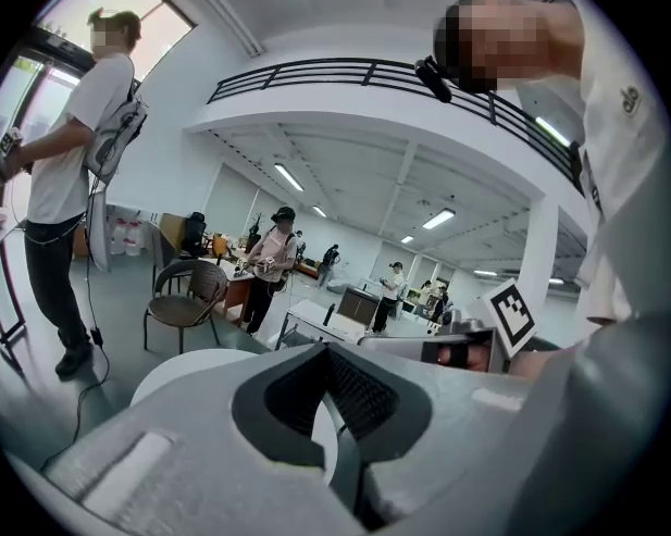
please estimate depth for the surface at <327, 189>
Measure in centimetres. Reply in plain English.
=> In this image, the depth of the surface at <327, 189> is roughly 414.7 centimetres.
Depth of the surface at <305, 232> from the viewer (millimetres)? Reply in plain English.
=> Relative to the camera, the surface at <305, 232> sits at a depth of 5100 millimetres.
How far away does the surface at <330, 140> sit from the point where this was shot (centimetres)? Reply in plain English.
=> Relative to the camera, the surface at <330, 140> sits at a depth of 205.2 centimetres.
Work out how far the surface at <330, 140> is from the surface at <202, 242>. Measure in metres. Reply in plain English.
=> The estimated distance from the surface at <202, 242> to the surface at <330, 140> is 3.619 metres.
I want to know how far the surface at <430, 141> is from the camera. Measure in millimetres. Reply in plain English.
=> The camera sees the surface at <430, 141> at a depth of 1177 millimetres.
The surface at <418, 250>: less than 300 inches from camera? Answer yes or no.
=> Yes.
